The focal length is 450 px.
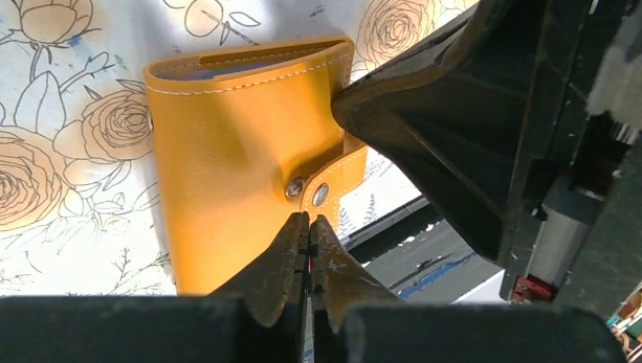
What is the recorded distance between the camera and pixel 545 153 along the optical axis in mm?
84

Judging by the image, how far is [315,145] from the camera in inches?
6.58

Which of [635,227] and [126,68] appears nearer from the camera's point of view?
[635,227]

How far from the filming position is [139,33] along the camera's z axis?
0.414ft

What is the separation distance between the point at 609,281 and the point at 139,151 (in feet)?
0.441

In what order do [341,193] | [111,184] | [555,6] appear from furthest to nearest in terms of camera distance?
[341,193] > [111,184] > [555,6]

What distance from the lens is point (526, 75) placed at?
8.3cm

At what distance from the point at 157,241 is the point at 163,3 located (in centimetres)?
9.3

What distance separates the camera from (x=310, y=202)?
176 mm

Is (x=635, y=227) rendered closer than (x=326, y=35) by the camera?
Yes

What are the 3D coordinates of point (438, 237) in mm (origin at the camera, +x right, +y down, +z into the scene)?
(76, 37, 296)

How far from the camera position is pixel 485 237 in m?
0.129

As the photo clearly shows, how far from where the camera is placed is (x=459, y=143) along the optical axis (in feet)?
0.399

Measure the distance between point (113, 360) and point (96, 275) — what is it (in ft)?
0.524

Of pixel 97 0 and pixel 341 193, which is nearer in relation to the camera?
pixel 97 0

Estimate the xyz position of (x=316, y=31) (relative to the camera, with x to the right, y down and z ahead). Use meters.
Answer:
(-0.002, -0.052, 0.155)

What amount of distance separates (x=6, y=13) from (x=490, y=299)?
0.420 meters

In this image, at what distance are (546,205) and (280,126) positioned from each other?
3.51 inches

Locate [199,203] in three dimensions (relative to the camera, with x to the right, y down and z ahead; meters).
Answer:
(-0.041, 0.007, 0.153)

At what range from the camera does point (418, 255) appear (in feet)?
0.973

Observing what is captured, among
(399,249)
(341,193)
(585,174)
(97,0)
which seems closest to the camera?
(585,174)

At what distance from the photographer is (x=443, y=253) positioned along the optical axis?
0.314 metres

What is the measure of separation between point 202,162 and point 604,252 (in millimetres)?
109
